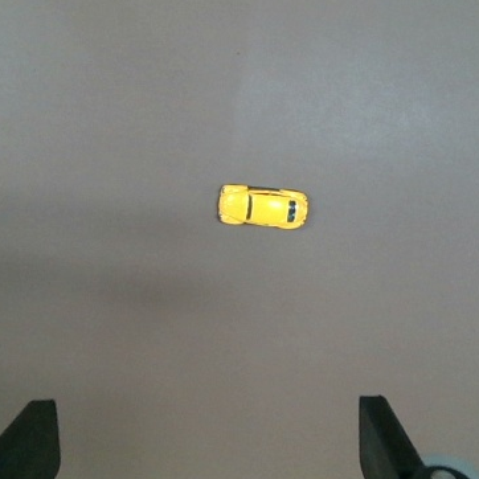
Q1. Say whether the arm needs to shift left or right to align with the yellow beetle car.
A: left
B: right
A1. B

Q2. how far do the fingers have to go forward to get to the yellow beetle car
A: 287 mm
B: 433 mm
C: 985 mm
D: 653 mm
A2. B

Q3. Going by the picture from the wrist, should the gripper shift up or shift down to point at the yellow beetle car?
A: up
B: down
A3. A

